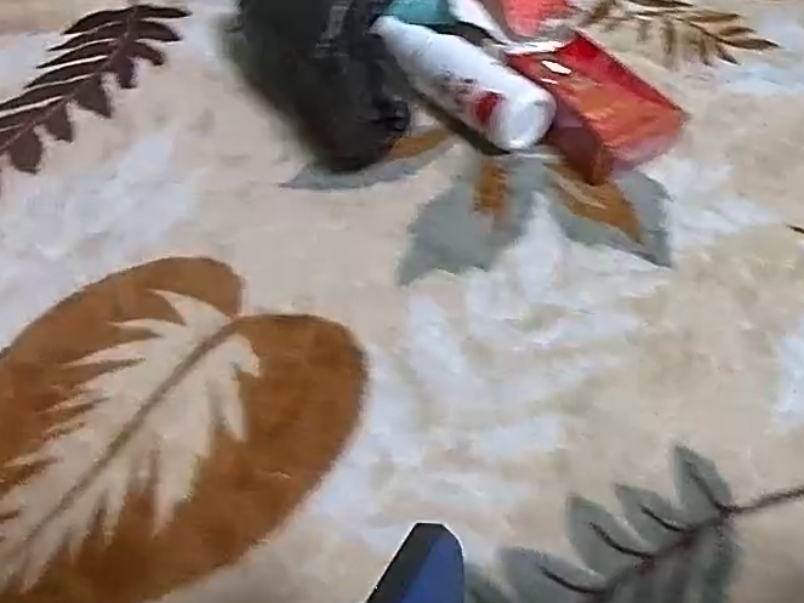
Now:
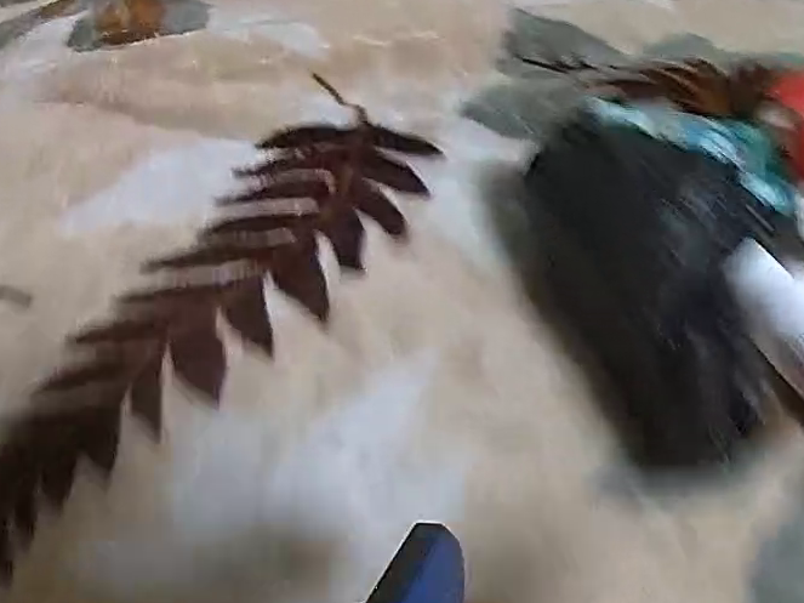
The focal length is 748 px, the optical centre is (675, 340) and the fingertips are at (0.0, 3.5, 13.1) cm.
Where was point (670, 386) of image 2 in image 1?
[330, 92]
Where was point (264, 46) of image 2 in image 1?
out of view
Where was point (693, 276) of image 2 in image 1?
[342, 26]
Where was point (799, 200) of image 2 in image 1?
out of view
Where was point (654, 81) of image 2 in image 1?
out of view
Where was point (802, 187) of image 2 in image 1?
out of view
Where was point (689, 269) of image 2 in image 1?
[340, 23]
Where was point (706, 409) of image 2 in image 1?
[357, 103]
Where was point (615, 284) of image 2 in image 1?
[293, 46]
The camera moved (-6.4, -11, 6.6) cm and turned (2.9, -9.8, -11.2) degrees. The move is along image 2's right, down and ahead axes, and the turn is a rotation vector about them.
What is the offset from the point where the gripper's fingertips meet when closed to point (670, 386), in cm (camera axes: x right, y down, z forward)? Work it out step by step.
Same point in image 1: (330, 92)
Lens distortion: too large to triangulate
Depth by eye ≈ 21.0 cm
Right of the camera = (x - centre x) * depth / focal length = (670 - 675) * 21.0 / 748 = -0.1 cm
Down from the camera = (y - centre y) * depth / focal length = (386 - 340) * 21.0 / 748 = 1.3 cm
Offset = (right, down, depth) - fingertips = (-0.1, 1.3, 21.0) - (0.0, 3.5, 13.1) = (-0.1, -2.2, 7.9) cm
Is that point where the fingertips would close? no
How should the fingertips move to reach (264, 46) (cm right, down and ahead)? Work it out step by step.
Same point in image 1: out of view, so can't triangulate
Depth by eye ≈ 23.9 cm
Right of the camera ≈ -15.7 cm
Down from the camera ≈ -11.3 cm
Offset = (right, down, depth) - fingertips = (-15.7, -11.3, 23.9) - (0.0, 3.5, 13.1) = (-15.7, -14.8, 10.8) cm
Is that point where the fingertips would close? no
